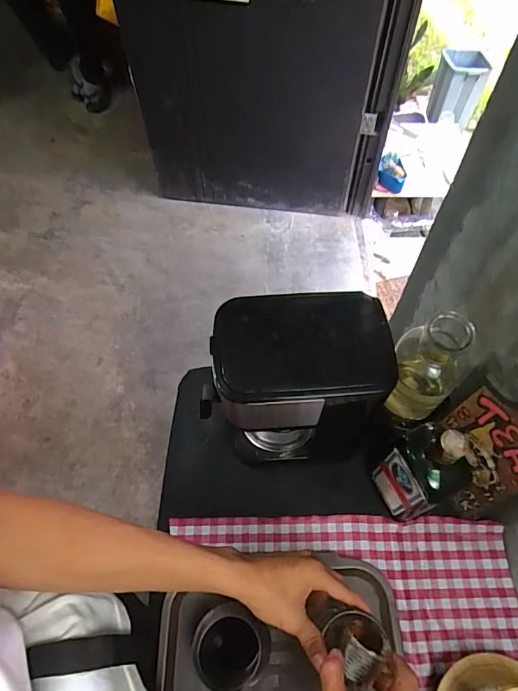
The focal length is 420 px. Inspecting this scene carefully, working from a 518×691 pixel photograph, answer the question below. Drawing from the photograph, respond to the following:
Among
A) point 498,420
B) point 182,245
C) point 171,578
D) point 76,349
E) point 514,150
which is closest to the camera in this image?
point 171,578

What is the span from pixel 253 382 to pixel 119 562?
0.20m

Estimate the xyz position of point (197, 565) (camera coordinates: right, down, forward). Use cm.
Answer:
(-5.8, 21.0, 38.7)

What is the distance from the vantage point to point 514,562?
54.4 cm

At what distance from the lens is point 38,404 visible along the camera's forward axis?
1.43 meters

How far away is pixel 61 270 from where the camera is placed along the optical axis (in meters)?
1.66

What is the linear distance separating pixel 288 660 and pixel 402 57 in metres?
2.29

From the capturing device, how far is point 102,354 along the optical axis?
1.52 m

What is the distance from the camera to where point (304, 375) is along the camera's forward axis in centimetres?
43.7

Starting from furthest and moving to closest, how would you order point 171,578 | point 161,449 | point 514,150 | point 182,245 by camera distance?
1. point 182,245
2. point 161,449
3. point 514,150
4. point 171,578

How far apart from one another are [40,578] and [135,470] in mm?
1021

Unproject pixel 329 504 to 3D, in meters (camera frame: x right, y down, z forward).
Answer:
(0.107, 0.241, 0.605)

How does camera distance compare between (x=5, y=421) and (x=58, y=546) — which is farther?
(x=5, y=421)

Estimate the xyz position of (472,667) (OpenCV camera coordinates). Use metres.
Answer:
(0.256, 0.388, 0.461)

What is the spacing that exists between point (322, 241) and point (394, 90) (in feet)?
2.97

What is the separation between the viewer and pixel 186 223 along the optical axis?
182.4 cm

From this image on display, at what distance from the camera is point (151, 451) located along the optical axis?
134.4 centimetres

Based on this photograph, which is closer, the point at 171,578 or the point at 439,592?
the point at 171,578

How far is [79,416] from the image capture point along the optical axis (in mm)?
1410

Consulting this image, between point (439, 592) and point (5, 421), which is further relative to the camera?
point (5, 421)

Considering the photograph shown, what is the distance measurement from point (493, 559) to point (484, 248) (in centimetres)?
45.8

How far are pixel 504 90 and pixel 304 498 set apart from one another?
0.67 m

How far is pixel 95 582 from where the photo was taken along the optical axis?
356mm
